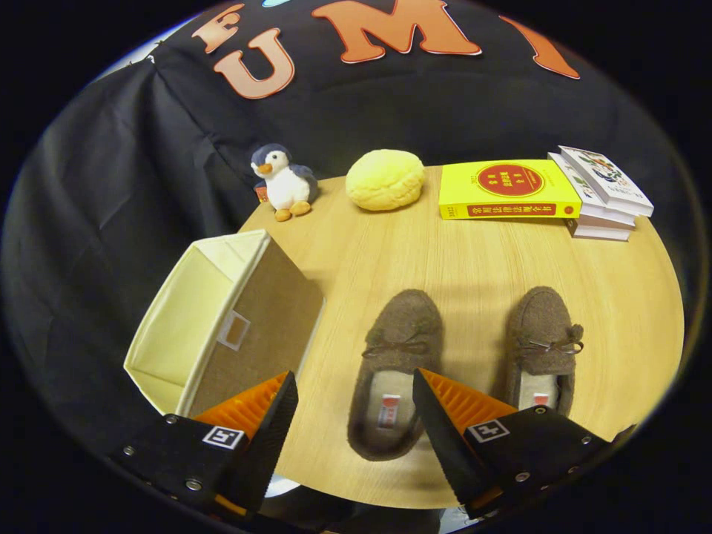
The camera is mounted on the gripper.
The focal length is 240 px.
the yellow book seen at (509, 190) to the round wooden desk seen at (465, 253) dist (metres):
0.163
range to the storage box seen at (219, 320) (metres):
0.200
the yellow book seen at (509, 190) camera depth (metres):
0.351
the yellow bun-shaped cushion seen at (385, 179) depth (metres):
0.426
the surface at (237, 179) → the penguin toy seen at (282, 180) length (metres):
0.524
measured depth of the surface at (318, 227) (metres):
0.542
farther from viewpoint the penguin toy seen at (282, 180) vs the surface at (227, 291):
penguin toy seen at (282, 180)
the round wooden desk seen at (465, 253) z distance from camera (metres):
0.367
